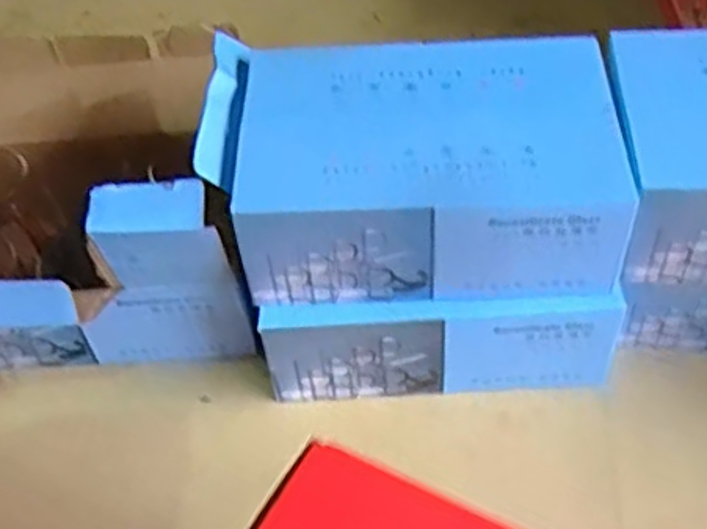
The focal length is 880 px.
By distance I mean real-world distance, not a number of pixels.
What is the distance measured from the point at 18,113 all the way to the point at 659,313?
64.0 cm

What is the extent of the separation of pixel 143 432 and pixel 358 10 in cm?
65.1

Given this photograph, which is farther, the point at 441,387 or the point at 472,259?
the point at 441,387

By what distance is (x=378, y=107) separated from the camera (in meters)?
0.70

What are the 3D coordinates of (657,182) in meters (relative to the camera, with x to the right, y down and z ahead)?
(0.221, -0.060, 0.630)

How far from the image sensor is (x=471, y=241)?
0.65m

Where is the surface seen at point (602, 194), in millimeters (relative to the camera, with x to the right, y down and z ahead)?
(181, -51, 631)

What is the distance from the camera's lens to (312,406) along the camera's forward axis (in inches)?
30.47

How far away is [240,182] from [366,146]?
0.10 m

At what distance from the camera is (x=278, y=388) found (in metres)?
0.77

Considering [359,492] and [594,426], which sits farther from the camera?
[594,426]

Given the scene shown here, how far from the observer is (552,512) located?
2.304ft

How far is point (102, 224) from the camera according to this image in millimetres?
653

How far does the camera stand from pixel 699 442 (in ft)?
2.39

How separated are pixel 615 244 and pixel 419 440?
0.24 m

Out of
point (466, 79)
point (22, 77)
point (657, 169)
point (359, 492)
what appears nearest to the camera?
point (359, 492)

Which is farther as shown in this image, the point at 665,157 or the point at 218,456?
the point at 218,456

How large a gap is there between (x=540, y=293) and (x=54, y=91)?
522 mm

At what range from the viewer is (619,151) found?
2.126ft

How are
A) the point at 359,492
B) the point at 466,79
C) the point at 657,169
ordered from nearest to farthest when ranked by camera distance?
the point at 359,492, the point at 657,169, the point at 466,79

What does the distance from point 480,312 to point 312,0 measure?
0.62 metres

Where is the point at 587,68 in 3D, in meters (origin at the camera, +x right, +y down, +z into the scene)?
(0.191, -0.161, 0.712)

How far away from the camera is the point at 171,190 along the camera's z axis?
662 mm
